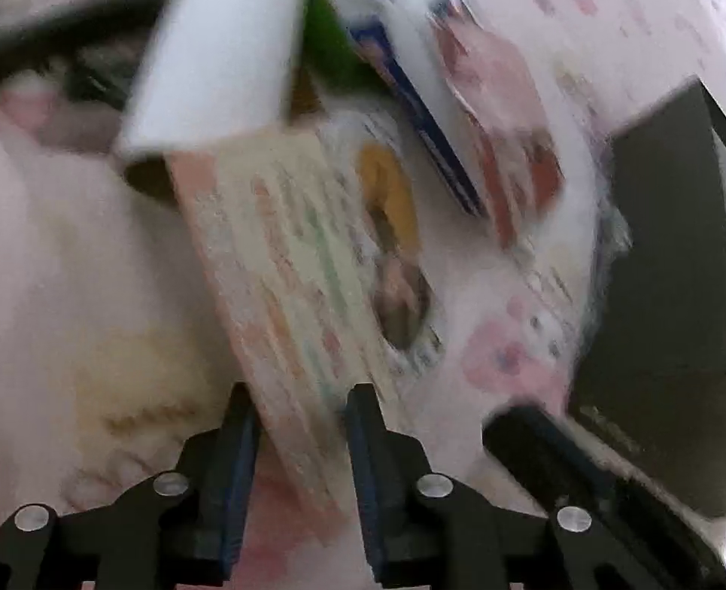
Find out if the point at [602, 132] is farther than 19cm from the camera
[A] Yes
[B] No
A

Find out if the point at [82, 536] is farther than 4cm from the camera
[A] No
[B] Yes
B

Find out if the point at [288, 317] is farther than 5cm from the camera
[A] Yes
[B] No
A

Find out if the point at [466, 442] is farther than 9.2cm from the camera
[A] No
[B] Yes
B

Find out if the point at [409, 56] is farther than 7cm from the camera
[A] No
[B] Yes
B

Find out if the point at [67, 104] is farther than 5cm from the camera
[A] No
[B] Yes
B

